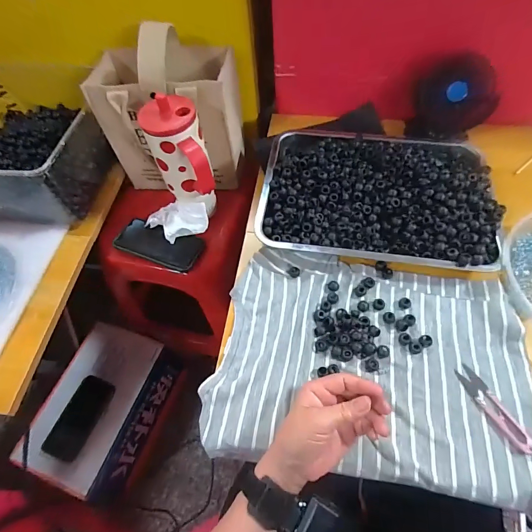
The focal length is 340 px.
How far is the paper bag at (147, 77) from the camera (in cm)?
62.2
